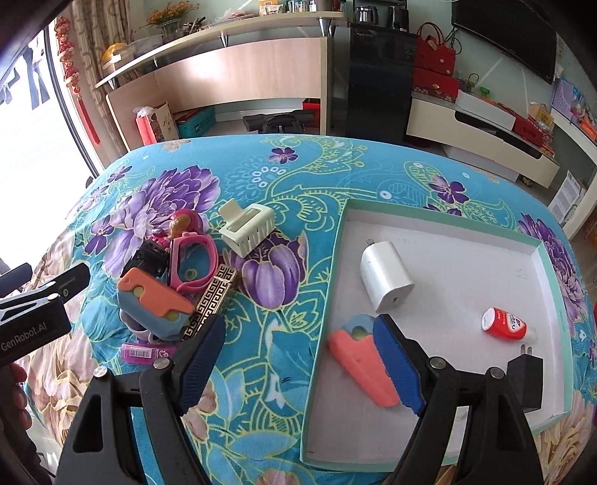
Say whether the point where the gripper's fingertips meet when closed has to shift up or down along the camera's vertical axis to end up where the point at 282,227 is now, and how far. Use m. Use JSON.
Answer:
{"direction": "up", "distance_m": 0.068}

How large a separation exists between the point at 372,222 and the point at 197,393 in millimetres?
224

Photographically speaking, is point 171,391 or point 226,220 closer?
point 171,391

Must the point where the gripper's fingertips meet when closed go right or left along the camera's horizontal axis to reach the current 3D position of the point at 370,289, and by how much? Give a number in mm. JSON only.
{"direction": "right", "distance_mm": 57}

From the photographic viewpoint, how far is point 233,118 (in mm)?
1466

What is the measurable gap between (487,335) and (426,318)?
0.073 metres

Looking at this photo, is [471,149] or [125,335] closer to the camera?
[125,335]

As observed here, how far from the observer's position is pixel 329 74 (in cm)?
73.9

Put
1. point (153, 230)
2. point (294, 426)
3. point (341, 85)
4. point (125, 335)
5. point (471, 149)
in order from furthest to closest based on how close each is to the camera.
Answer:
point (341, 85) → point (471, 149) → point (153, 230) → point (125, 335) → point (294, 426)

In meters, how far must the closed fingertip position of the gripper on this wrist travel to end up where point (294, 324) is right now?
0.056

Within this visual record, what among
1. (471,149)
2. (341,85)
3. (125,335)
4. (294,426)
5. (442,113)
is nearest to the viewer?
(294,426)

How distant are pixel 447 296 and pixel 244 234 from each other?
201 mm

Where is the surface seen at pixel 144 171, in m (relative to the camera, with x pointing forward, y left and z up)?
(0.346, 0.293, 0.163)

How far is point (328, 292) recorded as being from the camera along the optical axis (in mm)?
166

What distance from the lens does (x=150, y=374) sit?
0.062m

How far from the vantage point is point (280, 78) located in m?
1.032

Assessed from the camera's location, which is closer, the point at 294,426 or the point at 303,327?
the point at 294,426

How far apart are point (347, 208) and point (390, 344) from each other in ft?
0.542

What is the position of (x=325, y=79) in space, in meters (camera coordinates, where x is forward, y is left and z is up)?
(0.679, -0.106, 0.677)

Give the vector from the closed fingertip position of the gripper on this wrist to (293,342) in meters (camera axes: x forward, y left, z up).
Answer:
(0.043, 0.004, -0.031)

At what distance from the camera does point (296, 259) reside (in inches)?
8.70

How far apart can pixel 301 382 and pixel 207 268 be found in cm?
14.0

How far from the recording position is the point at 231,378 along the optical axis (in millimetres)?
155

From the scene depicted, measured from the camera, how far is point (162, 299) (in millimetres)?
159

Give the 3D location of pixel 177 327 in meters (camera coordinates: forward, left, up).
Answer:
(0.153, 0.093, -0.055)

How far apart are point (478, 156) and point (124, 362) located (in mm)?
1719

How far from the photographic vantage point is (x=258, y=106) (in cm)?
136.2
